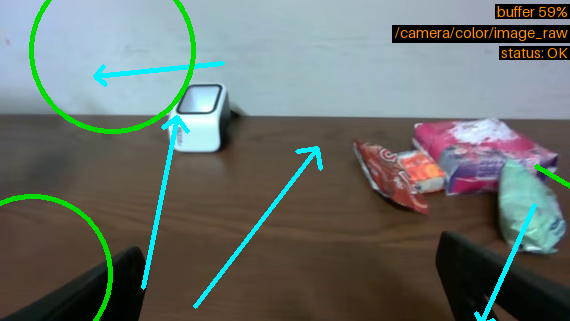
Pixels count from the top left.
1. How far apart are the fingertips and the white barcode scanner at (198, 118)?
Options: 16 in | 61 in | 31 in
16 in
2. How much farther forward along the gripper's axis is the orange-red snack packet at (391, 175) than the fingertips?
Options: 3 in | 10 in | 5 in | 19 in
10 in
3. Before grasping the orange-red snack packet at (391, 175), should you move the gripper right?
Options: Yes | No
Yes
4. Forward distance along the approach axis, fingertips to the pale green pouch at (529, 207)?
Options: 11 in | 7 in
7 in
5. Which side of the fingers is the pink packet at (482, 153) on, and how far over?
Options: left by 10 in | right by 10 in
right by 10 in
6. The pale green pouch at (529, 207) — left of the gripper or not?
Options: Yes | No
No
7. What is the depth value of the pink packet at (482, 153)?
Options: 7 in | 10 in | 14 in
14 in
